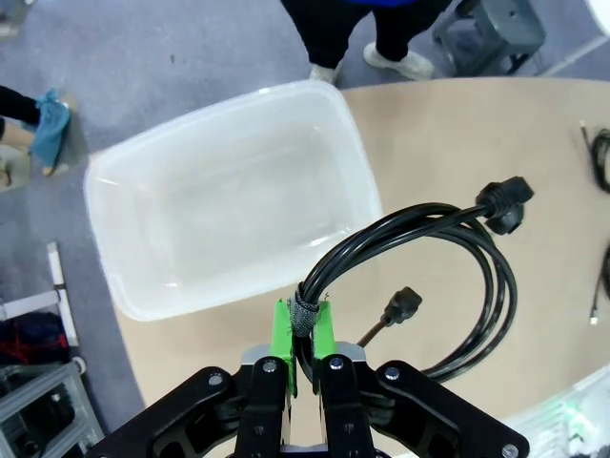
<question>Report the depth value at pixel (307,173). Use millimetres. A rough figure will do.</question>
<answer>473</answer>
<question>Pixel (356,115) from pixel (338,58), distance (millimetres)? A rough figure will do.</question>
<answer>691</answer>
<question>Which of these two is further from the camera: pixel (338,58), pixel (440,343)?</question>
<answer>pixel (338,58)</answer>
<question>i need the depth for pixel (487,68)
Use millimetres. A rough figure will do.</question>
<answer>1135</answer>
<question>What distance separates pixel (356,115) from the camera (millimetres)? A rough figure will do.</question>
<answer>479</answer>
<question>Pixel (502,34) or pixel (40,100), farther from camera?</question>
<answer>pixel (40,100)</answer>
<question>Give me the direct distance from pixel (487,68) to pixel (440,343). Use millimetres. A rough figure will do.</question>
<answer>1175</answer>
